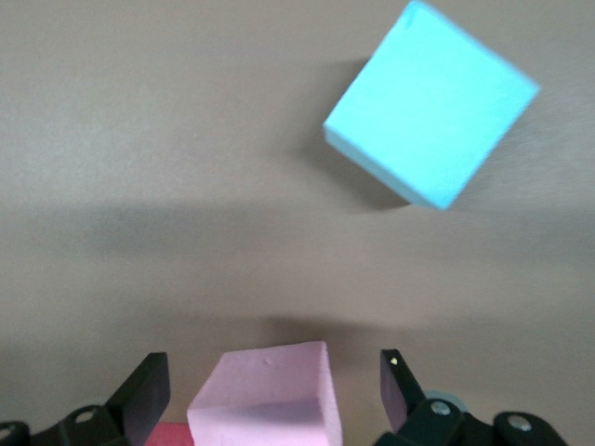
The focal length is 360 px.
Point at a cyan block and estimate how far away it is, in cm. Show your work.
Position in the image: (434, 99)
Edges: (366, 65), (488, 153)
Size in the image = sqrt((488 - 366)^2 + (153 - 65)^2) = 150 px
Physical size ≈ 6.0 cm
Distance from the camera = focal length * physical size / size in the image = 360 * 6.0 / 150 = 14.4 cm
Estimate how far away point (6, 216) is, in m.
0.227
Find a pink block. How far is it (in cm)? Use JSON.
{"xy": [265, 397], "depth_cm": 15.6}
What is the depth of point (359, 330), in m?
0.213
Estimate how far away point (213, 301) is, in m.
0.219
